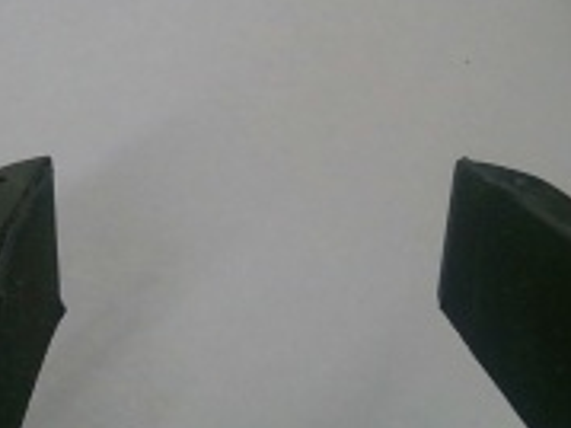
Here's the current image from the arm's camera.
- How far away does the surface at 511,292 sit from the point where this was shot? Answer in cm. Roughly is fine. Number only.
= 10
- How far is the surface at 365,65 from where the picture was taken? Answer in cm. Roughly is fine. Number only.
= 23
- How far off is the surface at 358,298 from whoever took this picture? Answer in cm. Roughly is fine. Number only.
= 19
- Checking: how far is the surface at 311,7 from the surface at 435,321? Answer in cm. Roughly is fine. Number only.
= 11
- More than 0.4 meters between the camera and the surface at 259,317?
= No
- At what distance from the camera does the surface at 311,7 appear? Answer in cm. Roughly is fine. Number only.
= 23
